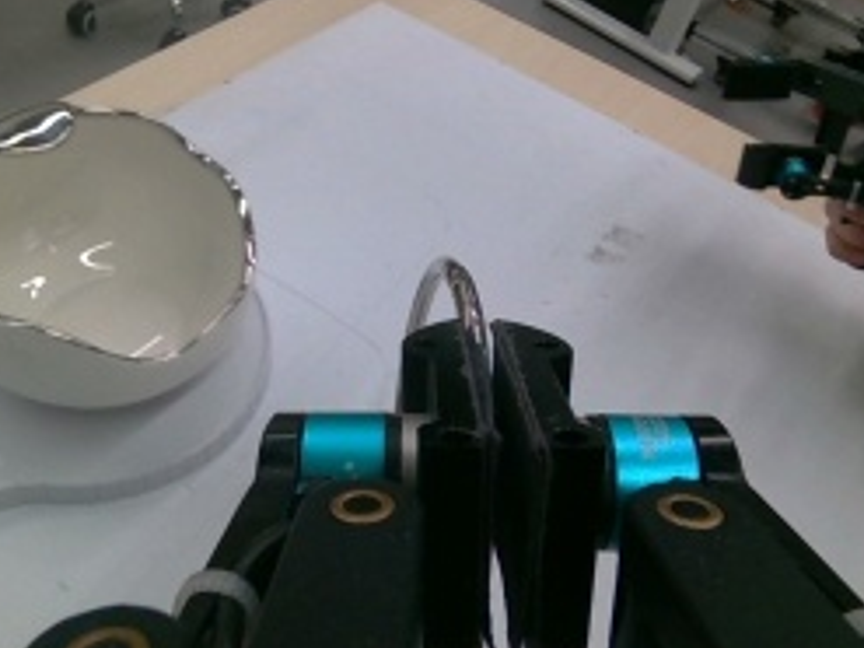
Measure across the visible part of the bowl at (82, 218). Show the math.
Actual size ≈ 13.0 cm
Edges: (61, 406), (105, 115)
Apparent size = √((105 - 61)² + (406 - 115)²) = 294 px
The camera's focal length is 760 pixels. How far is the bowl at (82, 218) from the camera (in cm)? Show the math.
Distance = focal length · actual size / apparent size = 760 · 13.0 / 294 = 33.6 cm
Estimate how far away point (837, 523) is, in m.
0.404
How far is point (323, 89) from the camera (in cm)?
56.2
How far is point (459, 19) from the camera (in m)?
0.699
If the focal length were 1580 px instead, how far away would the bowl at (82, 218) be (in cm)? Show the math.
Distance = focal length · actual size / apparent size = 1580 · 13.0 / 294 = 69.9 cm
